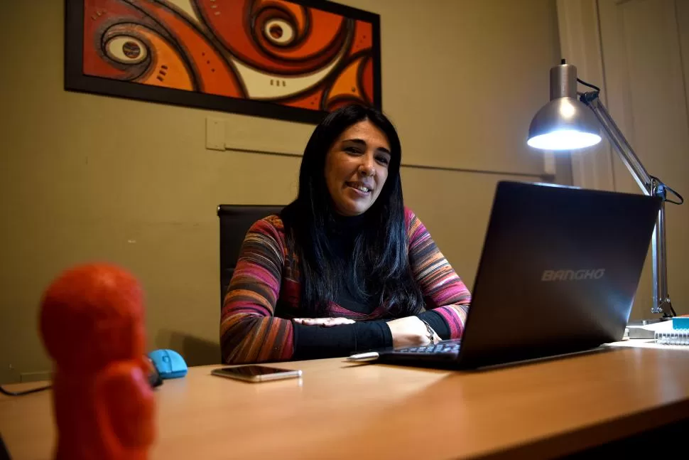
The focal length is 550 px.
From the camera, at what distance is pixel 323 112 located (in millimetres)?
2283

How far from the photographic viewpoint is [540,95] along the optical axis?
9.82ft

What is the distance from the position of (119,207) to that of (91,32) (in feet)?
1.92

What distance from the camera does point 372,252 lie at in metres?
1.49

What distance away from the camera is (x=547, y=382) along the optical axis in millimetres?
609

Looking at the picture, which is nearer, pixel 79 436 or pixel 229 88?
pixel 79 436

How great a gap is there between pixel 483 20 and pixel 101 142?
78.1 inches

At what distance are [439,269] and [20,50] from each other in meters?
1.47

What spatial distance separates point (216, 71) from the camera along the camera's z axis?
2.05 m

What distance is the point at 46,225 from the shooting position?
175 centimetres

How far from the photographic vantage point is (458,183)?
8.75 feet

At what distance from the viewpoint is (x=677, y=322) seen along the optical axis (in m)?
1.05

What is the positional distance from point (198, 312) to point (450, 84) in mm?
1619

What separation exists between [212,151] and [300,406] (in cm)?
164

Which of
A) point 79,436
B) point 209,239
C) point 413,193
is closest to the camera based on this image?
point 79,436

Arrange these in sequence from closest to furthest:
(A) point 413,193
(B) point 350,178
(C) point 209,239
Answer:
(B) point 350,178 < (C) point 209,239 < (A) point 413,193

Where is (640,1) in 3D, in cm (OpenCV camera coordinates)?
(148, -114, 277)

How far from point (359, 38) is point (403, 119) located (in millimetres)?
404

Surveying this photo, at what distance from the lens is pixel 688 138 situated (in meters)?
2.62

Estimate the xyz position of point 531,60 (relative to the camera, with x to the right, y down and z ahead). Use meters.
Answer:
(1.01, -0.92, 2.99)

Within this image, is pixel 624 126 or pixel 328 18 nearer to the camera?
pixel 328 18

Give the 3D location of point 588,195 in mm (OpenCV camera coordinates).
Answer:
(322, -46, 729)

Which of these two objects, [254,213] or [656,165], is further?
[656,165]
